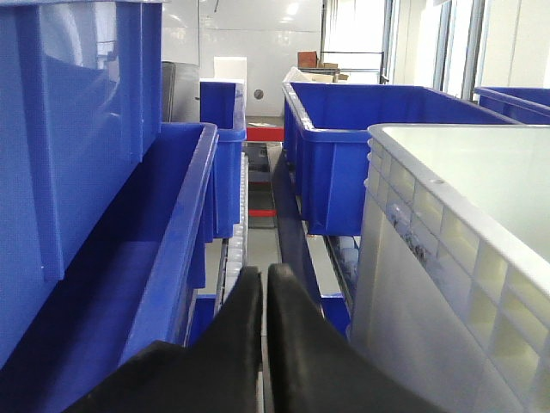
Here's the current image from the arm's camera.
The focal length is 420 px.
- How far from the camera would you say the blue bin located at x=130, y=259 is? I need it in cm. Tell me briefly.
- Somewhere near 53.5 cm.
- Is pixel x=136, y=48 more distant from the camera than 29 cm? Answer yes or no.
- Yes.
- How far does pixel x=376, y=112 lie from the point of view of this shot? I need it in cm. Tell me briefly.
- Close to 101.1 cm.
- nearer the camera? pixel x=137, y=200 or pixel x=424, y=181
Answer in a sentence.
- That would be pixel x=424, y=181.
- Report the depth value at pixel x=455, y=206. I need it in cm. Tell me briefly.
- Estimated at 21.5 cm.
